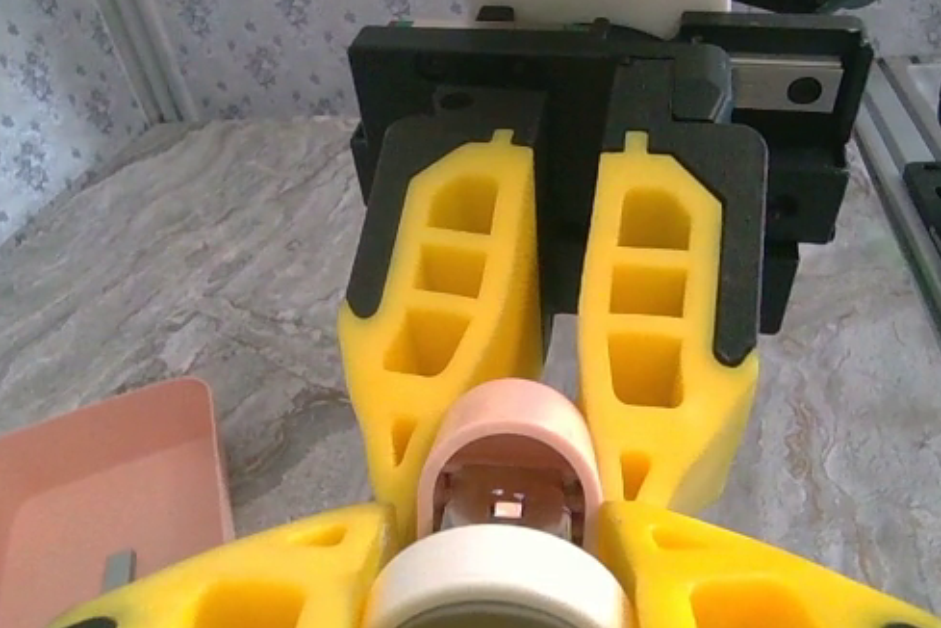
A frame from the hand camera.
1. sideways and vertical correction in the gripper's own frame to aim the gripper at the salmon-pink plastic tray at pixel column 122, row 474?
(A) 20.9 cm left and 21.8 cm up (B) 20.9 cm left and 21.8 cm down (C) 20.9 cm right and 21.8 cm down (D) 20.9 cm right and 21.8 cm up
(B) 20.9 cm left and 21.8 cm down
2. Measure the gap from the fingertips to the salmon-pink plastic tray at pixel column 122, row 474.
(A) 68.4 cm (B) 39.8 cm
(B) 39.8 cm
